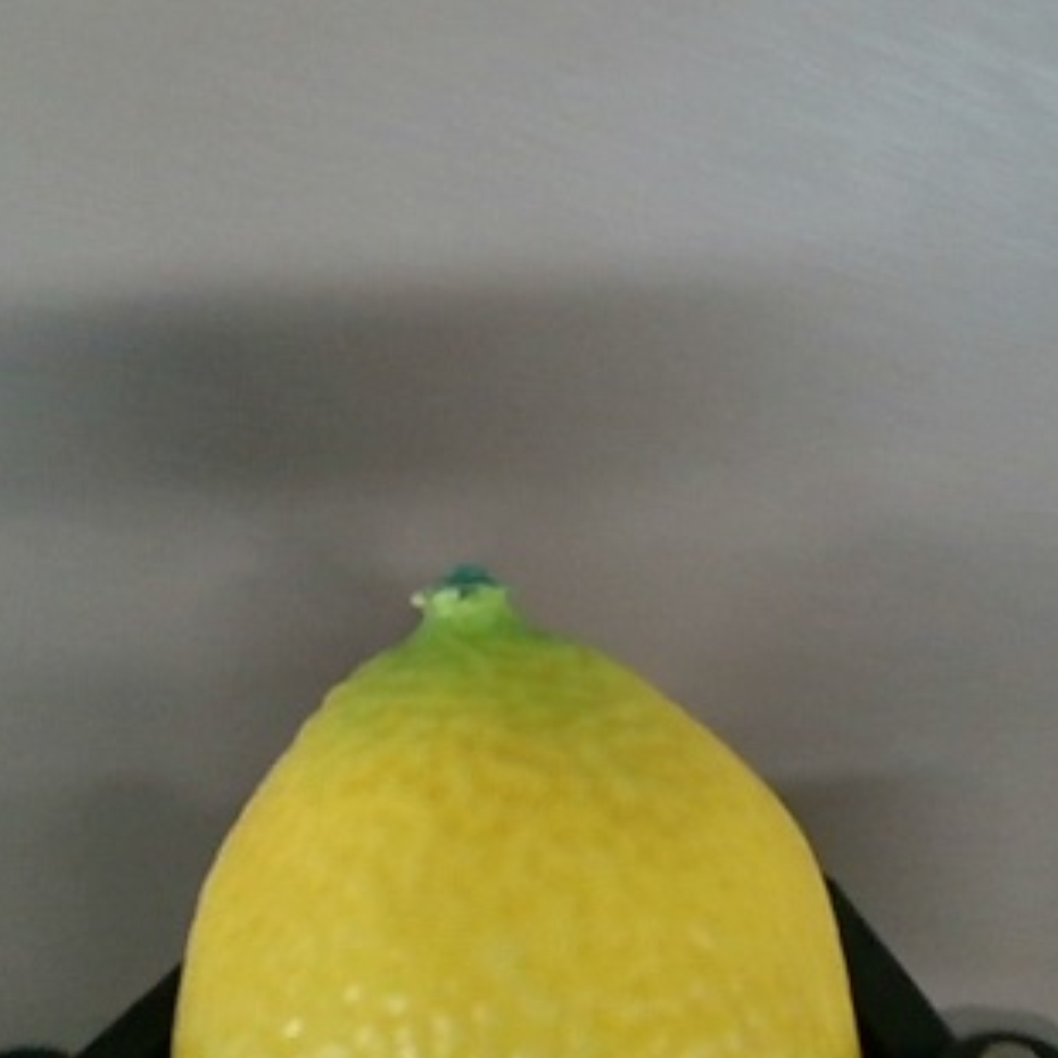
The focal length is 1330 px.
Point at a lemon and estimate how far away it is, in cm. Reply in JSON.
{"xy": [517, 974], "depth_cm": 9.6}
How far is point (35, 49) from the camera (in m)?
0.179
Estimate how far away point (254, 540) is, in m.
0.189
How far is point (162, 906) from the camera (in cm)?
19.7
